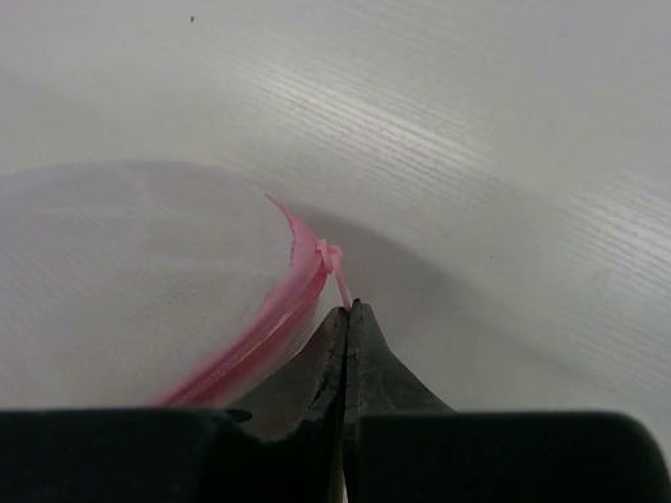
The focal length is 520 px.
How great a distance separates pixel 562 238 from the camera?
212 mm

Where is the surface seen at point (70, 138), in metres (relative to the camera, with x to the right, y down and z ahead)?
(-0.149, -0.063, 0.300)

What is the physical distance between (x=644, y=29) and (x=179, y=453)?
23.5cm

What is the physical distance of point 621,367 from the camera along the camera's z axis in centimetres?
20.7

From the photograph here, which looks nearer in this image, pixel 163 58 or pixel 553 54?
pixel 553 54

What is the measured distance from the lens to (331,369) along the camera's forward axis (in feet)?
0.316

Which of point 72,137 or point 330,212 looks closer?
point 330,212

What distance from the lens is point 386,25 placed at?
234mm

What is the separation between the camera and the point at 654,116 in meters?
0.198

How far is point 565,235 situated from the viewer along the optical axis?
0.695 ft

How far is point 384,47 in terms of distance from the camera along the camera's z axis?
23.5cm

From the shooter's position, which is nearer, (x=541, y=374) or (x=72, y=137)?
(x=541, y=374)

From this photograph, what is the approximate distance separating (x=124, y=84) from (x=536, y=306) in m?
0.239

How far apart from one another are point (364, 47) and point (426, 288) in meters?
0.114

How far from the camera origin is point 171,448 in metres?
0.033

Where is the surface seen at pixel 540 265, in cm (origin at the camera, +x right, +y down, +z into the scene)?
(8.7, 0.6, 21.6)

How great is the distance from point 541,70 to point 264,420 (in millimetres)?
197

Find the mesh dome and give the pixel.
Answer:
(105, 284)
